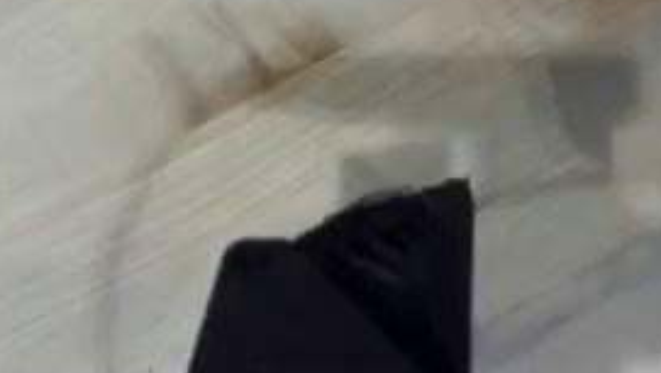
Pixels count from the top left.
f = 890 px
Operator: What's the distance to the surface at (x=47, y=13) from the camera position?
Robot: roughly 407 millimetres
Operator: What's the distance to the surface at (x=130, y=237) from the camera position?
Robot: roughly 407 millimetres
Operator: What's the distance to the surface at (x=113, y=69) from the camera position?
Robot: roughly 405 millimetres
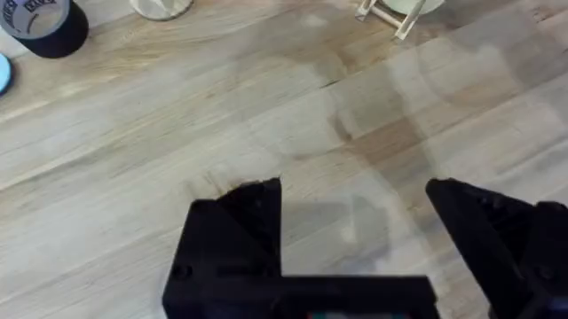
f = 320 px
Operator: What's the distance to the surface at (x=240, y=94) from the camera position?
Robot: roughly 470 millimetres
Operator: What's the distance to the surface at (x=423, y=119) from the camera position?
Robot: roughly 474 millimetres
Operator: What's the distance to the surface at (x=411, y=31) from the camera position?
Robot: roughly 505 millimetres
